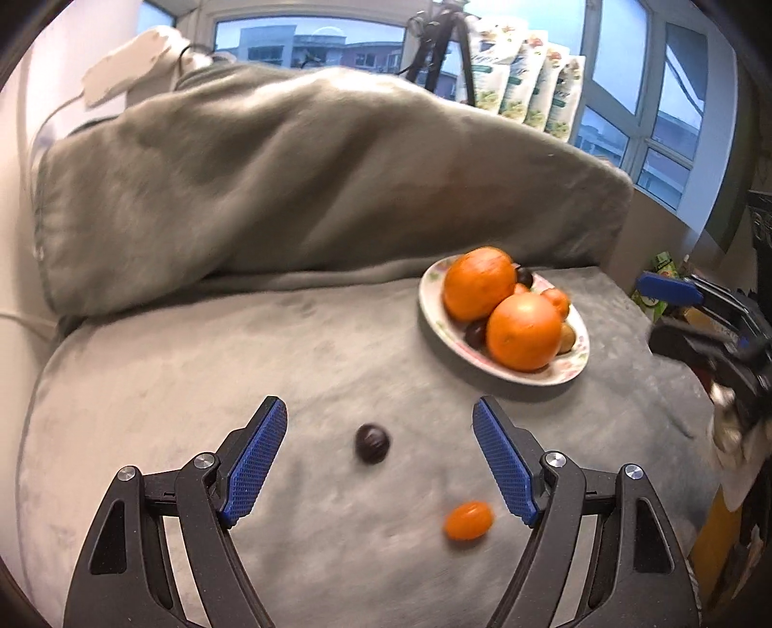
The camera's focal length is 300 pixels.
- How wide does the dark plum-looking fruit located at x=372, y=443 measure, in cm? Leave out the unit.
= 2.2
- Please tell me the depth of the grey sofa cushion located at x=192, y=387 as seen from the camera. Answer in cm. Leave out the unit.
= 18.8
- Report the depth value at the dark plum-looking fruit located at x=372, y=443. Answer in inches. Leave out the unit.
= 6.6
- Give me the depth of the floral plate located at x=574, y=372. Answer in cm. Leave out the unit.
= 21.0
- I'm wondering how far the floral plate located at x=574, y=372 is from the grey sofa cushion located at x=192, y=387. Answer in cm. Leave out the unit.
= 30.8
